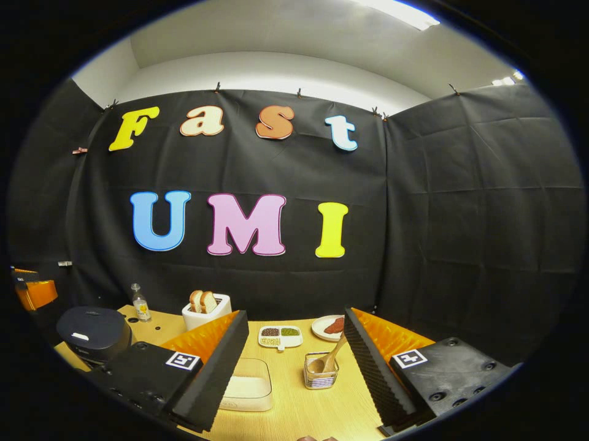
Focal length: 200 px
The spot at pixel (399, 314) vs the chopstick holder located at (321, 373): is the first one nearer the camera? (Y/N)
N
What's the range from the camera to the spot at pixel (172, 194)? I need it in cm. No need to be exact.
79
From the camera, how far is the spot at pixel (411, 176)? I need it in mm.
1016
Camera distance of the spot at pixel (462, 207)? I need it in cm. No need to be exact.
71
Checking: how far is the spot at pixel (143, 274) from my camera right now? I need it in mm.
708
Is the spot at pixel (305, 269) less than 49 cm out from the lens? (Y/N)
N
